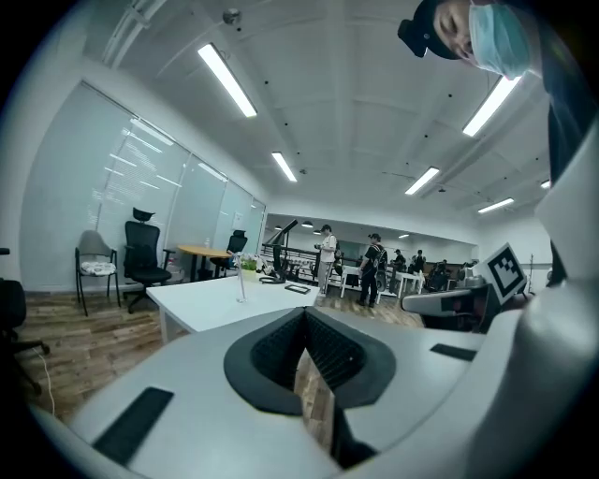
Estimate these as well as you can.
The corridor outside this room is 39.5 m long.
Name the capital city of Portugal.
Lisbon
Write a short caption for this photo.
Fisheye view of a busy workspace
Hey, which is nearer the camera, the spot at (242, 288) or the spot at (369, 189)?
The spot at (242, 288)
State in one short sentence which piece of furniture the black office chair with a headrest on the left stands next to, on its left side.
The black office chair is next to a grey chair with a patterned seat.
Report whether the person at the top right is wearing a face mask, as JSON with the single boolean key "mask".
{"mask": true}
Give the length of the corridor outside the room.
39.5 m
